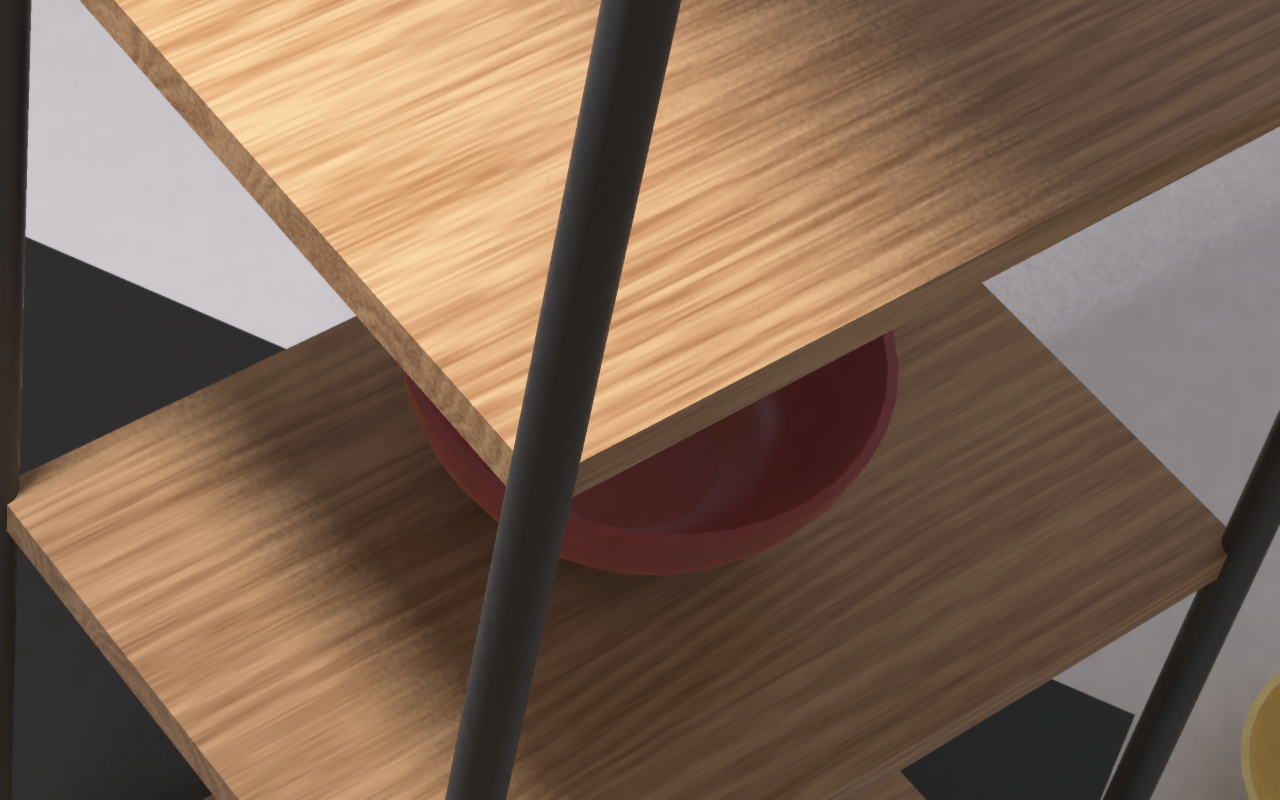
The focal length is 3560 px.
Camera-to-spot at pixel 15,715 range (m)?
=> 1.22
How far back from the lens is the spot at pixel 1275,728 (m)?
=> 1.27
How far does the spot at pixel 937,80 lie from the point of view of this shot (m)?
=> 0.81
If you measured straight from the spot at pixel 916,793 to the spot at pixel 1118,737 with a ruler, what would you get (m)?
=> 0.09
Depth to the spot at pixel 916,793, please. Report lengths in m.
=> 1.24
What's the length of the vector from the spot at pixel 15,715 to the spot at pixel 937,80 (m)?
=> 0.53
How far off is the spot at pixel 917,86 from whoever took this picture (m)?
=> 0.81
